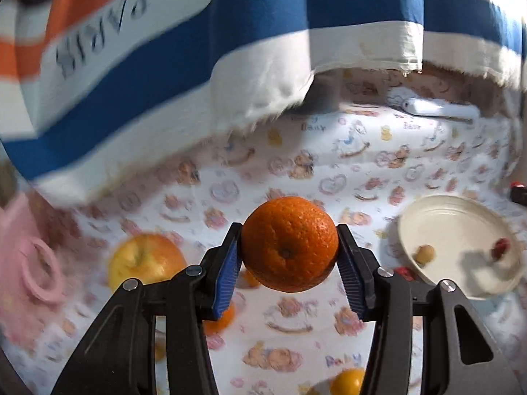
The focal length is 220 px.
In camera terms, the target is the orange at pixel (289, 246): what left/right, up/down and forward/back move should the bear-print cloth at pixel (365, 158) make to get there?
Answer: 3.7 inches left, 1.9 inches down and 6.6 inches back.
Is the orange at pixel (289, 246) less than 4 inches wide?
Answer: Yep.
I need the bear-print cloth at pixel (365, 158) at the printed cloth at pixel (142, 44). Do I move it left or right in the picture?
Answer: Left.
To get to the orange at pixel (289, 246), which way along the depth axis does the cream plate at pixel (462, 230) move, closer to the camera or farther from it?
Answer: Closer.
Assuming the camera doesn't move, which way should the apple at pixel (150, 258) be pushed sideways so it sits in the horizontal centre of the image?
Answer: Right.
